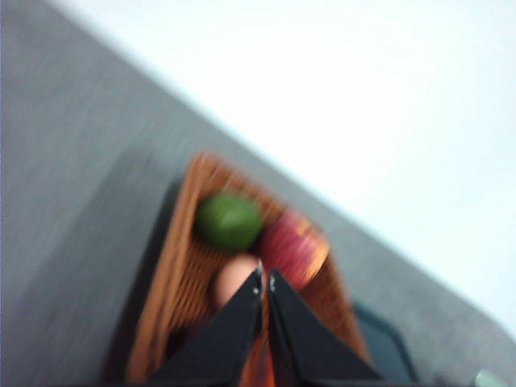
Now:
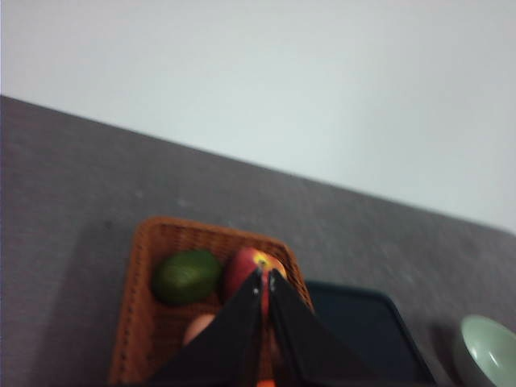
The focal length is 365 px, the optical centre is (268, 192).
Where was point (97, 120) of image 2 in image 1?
[147, 78]
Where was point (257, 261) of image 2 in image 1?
[303, 230]
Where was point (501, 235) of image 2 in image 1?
[490, 323]
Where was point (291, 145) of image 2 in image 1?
[321, 164]
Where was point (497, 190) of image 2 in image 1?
[497, 274]
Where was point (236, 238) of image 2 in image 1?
[277, 210]
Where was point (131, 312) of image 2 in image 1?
[181, 221]
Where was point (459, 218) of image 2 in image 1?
[454, 293]
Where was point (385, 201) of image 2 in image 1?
[392, 251]
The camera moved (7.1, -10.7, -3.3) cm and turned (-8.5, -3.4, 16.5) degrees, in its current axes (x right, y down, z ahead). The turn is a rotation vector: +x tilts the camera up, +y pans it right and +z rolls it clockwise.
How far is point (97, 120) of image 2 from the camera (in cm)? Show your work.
In image 1: (147, 78)
Lens distortion: small
With the camera's turn undone = (147, 78) rotated by (8.5, 3.4, -16.5) degrees = (129, 57)
Shift in y = 57 - 120 = -63 px
Pixels from centre = 57 - 192 = -135 px
Depth = (focal length * move down - pixels from centre * move ahead) / shift = (365 * (-10.7) - (-135) * (-3.3)) / (-63) = (-3905.5 - 445.5) / (-63) = -4351 / (-63) = 69.1 cm
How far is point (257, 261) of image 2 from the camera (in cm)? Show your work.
In image 1: (303, 230)
Lens distortion: small
With the camera's turn undone = (303, 230) rotated by (8.5, 3.4, -16.5) degrees = (326, 162)
Shift in y = 162 - 261 = -99 px
Pixels from centre = 162 - 192 = -30 px
Depth = (focal length * move down - pixels from centre * move ahead) / shift = (365 * (-10.7) - (-30) * (-3.3)) / (-99) = (-3905.5 - 99) / (-99) = -4004.5 / (-99) = 40.4 cm
